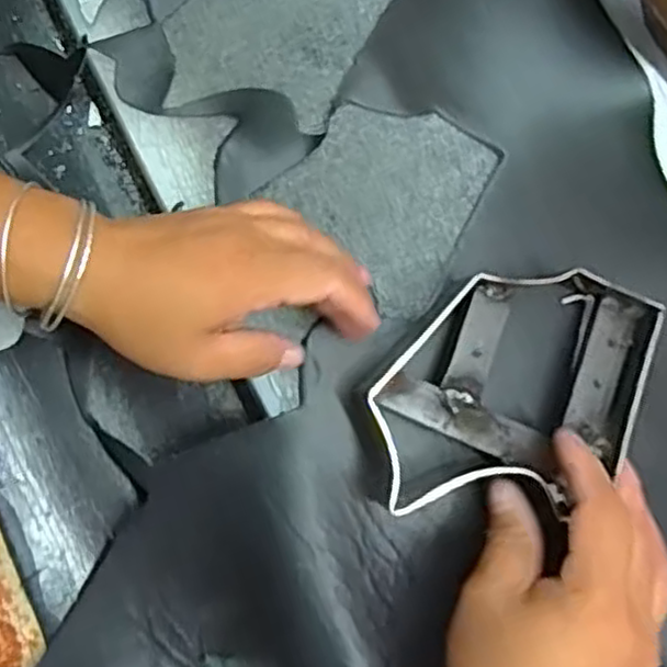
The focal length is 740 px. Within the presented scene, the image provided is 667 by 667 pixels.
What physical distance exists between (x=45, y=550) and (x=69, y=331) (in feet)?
0.361

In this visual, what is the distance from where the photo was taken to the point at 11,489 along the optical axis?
37.6 cm

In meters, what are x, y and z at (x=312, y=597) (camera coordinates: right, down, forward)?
(-0.015, 0.118, 0.386)

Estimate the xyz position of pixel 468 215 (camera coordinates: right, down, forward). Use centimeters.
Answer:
(7.1, -6.8, 42.1)

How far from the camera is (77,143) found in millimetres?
402

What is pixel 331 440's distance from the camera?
1.320 ft

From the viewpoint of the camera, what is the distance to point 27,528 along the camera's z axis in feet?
1.240

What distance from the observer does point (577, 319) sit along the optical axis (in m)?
0.428

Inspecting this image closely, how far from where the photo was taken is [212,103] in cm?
38.8

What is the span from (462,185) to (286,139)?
0.330 ft

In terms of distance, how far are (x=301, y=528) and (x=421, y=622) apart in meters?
0.074

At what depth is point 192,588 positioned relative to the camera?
39.4cm

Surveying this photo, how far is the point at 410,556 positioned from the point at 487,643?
2.55 inches

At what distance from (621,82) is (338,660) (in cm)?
33.4

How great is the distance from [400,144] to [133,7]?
169 mm

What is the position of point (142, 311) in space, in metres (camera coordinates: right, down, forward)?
(-0.086, -0.011, 0.324)

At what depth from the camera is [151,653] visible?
39.6 centimetres

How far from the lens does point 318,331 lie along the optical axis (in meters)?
0.404
